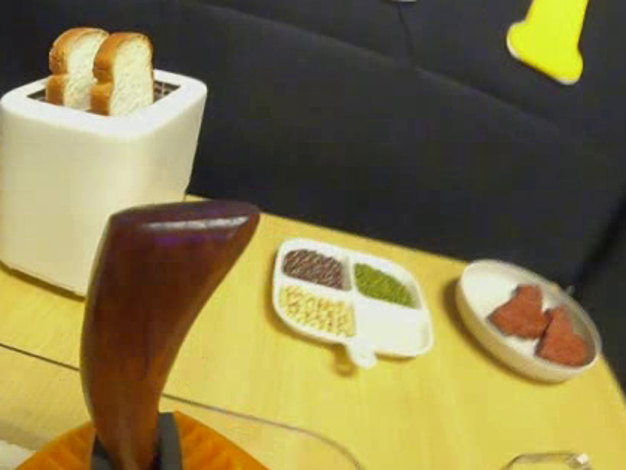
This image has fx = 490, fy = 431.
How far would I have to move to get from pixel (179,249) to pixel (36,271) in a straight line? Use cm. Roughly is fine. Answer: 32
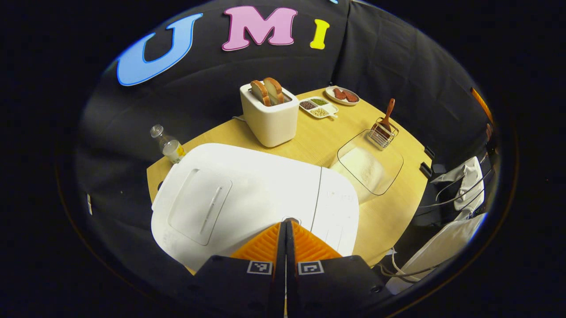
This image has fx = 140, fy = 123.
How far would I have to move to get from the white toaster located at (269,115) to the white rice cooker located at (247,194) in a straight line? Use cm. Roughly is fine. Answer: 25
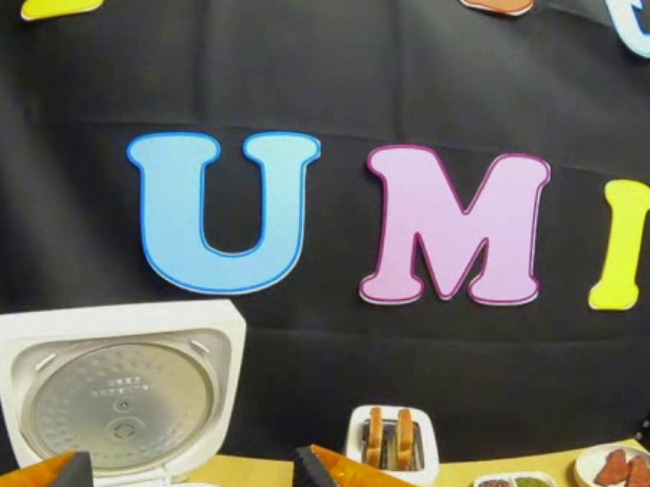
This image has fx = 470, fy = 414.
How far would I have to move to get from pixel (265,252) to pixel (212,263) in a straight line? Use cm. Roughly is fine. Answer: 10
